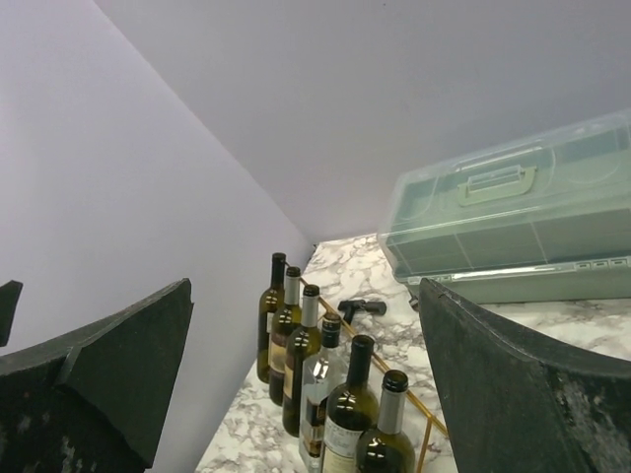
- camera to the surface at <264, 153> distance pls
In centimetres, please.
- About 102 cm.
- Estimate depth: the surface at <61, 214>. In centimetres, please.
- About 75 cm.
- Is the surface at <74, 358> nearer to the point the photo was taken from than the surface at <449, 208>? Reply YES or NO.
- YES.
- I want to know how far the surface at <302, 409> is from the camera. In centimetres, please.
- About 64 cm.
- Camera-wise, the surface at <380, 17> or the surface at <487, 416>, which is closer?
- The surface at <487, 416>.
